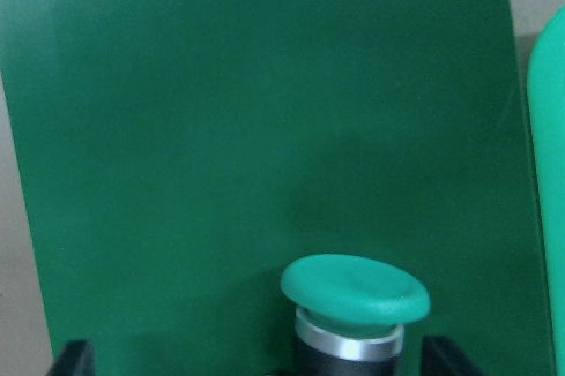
Guess the length of the green button. Tell me briefly.
Answer: 1.5 inches or so.
Quick one: depth of the green button? Tell me briefly.
Answer: Depth: 5.4 inches.
